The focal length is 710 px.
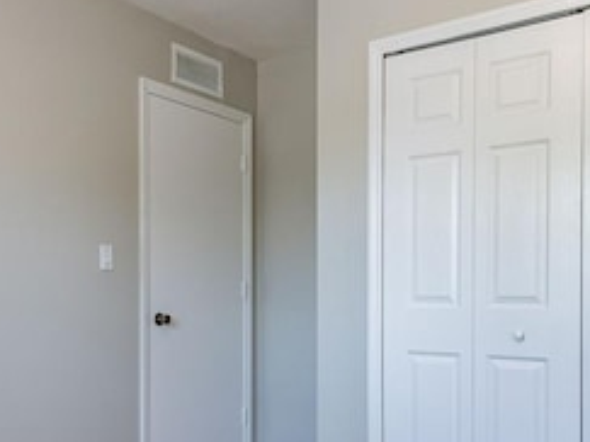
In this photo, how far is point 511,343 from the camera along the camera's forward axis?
2617 millimetres

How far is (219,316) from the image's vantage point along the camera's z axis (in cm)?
388

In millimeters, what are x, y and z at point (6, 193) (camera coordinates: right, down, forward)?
(-1176, -107, 2814)

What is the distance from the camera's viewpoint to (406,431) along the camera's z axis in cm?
279

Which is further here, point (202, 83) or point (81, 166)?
point (202, 83)

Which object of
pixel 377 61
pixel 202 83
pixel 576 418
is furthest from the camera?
pixel 202 83

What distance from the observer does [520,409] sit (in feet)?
8.47

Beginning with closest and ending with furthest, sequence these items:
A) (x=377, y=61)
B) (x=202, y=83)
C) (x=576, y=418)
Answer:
1. (x=576, y=418)
2. (x=377, y=61)
3. (x=202, y=83)

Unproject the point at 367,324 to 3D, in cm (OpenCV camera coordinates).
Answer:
(29, 43, 292)

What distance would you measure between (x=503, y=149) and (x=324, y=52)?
2.98 ft

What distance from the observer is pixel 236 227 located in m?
4.07

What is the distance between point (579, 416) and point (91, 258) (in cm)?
208

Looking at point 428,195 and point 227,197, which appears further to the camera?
point 227,197

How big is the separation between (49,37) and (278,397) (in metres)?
2.26

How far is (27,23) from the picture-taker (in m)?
2.99

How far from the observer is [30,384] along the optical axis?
2822 millimetres

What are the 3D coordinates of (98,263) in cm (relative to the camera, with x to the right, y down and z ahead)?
(-91, 20, 319)

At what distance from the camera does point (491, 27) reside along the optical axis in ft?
9.10

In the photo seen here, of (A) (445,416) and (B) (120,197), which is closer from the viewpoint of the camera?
(A) (445,416)

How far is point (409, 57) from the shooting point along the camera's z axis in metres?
2.94

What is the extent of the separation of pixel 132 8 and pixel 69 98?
0.64 meters

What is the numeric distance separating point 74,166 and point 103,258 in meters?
0.43

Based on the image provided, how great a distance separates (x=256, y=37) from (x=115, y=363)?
6.30ft
